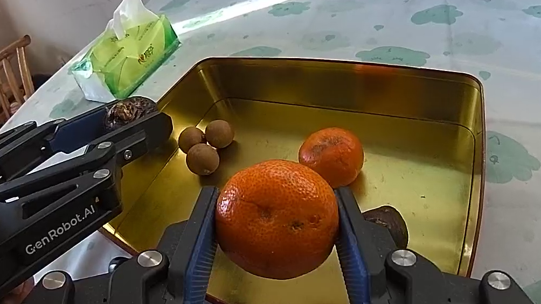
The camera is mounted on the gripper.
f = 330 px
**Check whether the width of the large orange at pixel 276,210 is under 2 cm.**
no

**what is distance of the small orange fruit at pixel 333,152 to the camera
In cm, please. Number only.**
20.0

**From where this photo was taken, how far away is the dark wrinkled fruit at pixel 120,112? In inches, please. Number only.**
6.9

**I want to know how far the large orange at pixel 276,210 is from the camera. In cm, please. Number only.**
9.7

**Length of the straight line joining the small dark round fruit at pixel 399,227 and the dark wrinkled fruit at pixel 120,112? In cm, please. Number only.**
16.8

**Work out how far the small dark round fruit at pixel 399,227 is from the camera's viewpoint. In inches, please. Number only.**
6.4

